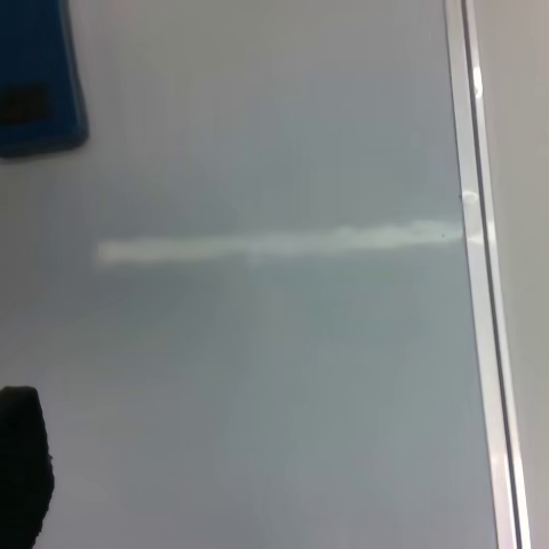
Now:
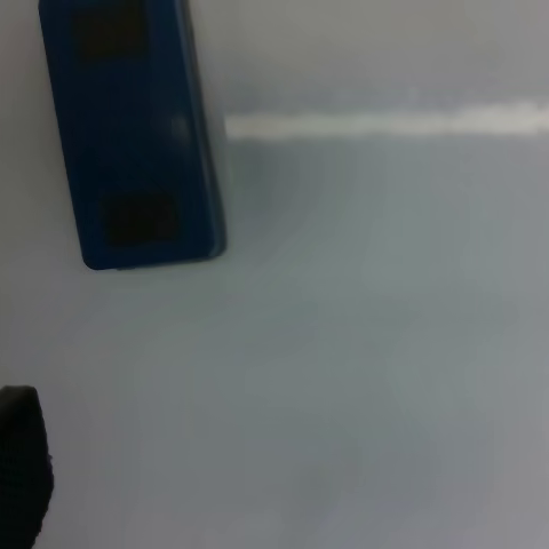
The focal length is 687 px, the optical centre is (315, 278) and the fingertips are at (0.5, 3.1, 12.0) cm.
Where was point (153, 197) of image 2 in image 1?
[32, 90]
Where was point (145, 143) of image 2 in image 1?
[29, 54]
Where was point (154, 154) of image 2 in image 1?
[35, 62]
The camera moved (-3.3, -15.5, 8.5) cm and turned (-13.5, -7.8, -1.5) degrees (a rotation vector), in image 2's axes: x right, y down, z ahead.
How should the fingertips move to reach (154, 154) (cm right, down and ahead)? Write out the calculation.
Same point in image 1: (35, 62)
Lens distortion: small
Corrected for the turn = (35, 62) rotated by (13.5, 7.8, 1.5) degrees = (123, -125)
Shift in y = -125 - 154 = -279 px
Pixels from centre = -125 - 278 = -403 px
Depth = (focal length * move down - pixels from centre * move ahead) / shift = (687 * (-15.5) - (-403) * 8.5) / (-279) = (-10648.5 - (-3425.5)) / (-279) = -7223 / (-279) = 25.9 cm
Right of the camera = (x - centre x) * depth / focal length = (154 - 315) * 25.9 / 687 = -6.1 cm
Down from the camera = (y - centre y) * depth / focal length = (154 - 278) * 25.9 / 687 = -4.7 cm
From the fingertips = (right, down, depth) - fingertips = (-6.1, -4.7, 25.9) - (0.5, 3.1, 12.0) = (-6.6, -7.8, 13.9) cm
Between the fingers? no
